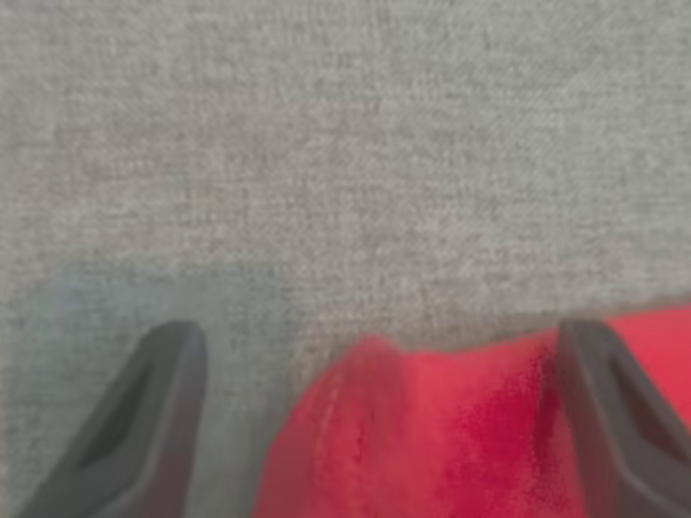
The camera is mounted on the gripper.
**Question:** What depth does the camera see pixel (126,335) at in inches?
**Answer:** 4.7 in

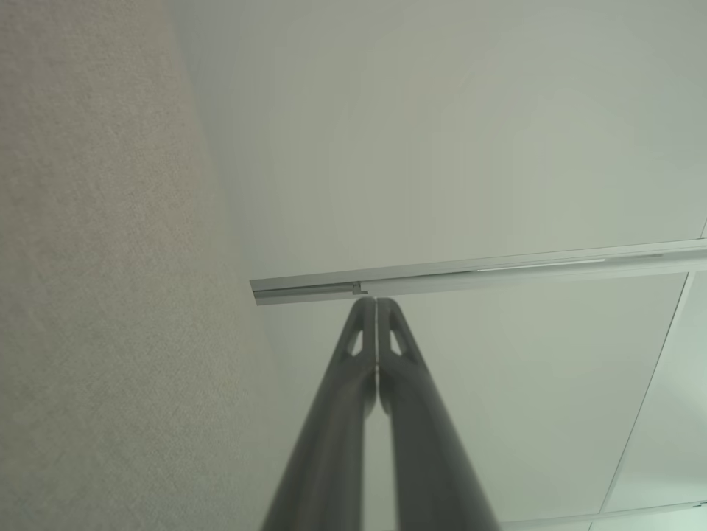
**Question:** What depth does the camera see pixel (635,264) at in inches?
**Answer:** 22.9 in

